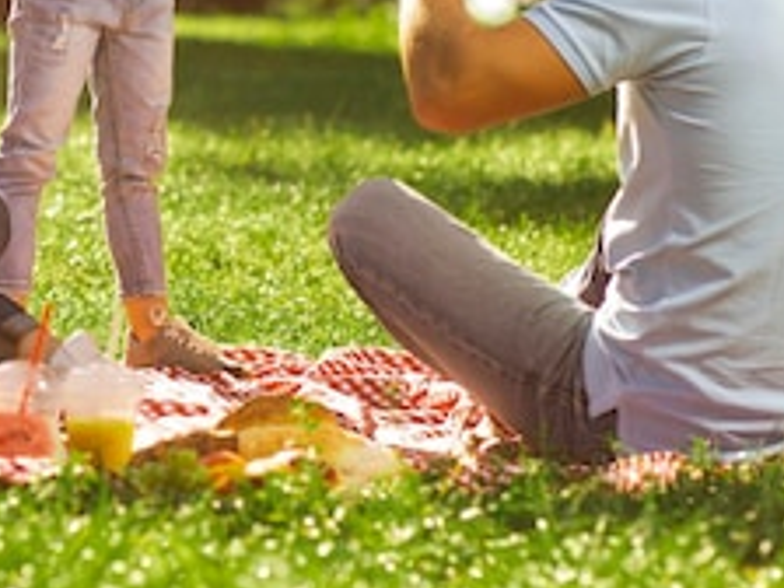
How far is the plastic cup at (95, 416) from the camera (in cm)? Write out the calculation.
Edge pixels: (104, 359), (104, 472)
True size ~ 22.0 cm
Size in pixels = 472 - 359 = 113 px
Focal length ~ 2740 px
Distance = focal length * true size / size in pixels = 2740 * 22.0 / 113 = 533.5 cm
